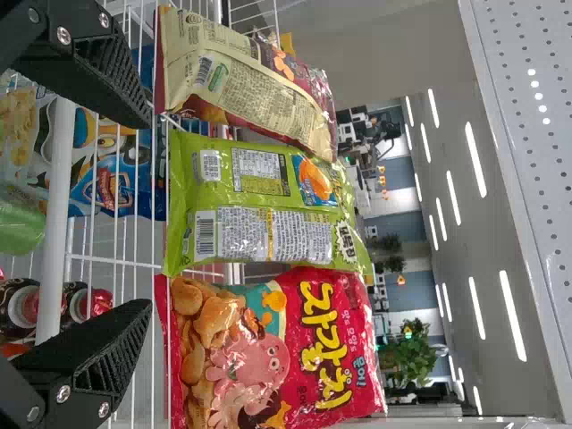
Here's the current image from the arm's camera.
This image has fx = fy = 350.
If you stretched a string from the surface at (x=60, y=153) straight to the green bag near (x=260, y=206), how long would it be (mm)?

187 millimetres

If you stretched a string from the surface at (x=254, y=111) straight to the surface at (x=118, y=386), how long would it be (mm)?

338 millimetres

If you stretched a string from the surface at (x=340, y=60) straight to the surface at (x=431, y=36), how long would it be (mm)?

494 millimetres

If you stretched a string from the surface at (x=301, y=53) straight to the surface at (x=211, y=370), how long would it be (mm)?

1949 millimetres

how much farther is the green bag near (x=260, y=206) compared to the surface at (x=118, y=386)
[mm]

274 millimetres

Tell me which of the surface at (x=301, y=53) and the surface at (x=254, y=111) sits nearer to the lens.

The surface at (x=254, y=111)

